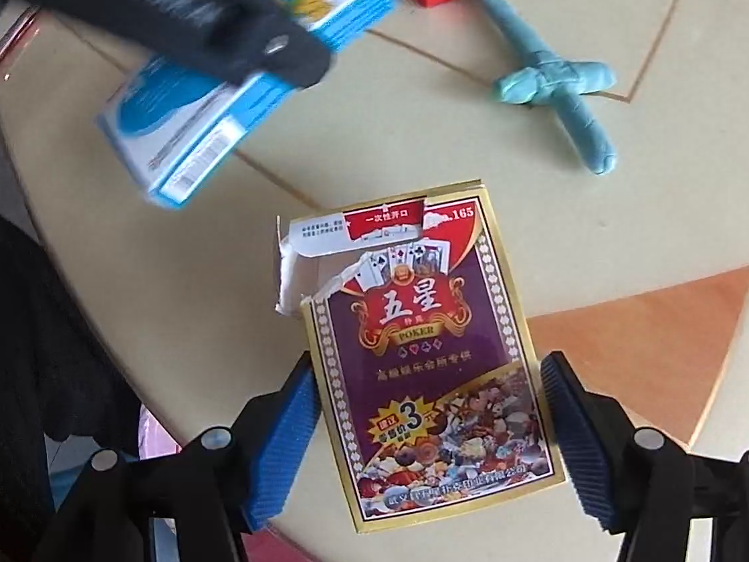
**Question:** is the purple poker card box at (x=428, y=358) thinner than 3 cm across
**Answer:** No.

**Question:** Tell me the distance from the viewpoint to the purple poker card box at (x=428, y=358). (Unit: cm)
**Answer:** 10.3 cm.

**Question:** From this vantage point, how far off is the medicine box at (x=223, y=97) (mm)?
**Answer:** 110 mm.

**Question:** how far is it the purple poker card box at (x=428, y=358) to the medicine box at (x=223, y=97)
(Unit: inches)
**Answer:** 3.9 in.

